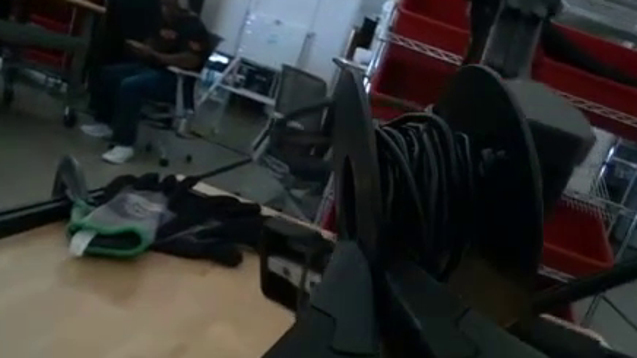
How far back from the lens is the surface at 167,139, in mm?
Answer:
About 4069 mm.
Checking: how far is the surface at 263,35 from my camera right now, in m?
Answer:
Roughly 4.67 m.
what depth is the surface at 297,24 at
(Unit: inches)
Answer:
183 in, roughly.
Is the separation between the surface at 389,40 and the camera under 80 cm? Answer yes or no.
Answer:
no
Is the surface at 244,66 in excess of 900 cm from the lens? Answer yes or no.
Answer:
no
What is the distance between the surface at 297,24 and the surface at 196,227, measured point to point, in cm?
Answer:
About 437 cm, straight-line.
